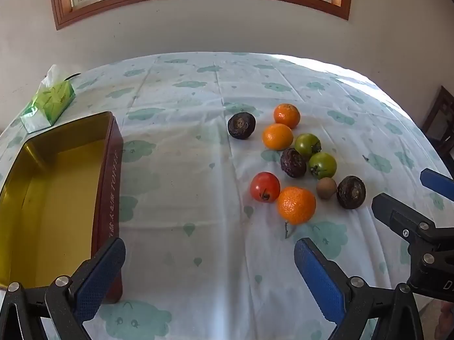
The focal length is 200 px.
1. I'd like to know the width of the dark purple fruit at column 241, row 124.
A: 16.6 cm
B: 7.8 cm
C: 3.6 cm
C
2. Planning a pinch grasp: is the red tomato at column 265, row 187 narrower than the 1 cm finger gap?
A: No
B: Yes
A
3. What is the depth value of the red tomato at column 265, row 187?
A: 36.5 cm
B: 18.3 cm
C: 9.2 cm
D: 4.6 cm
B
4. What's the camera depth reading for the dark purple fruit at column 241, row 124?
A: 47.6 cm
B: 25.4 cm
B
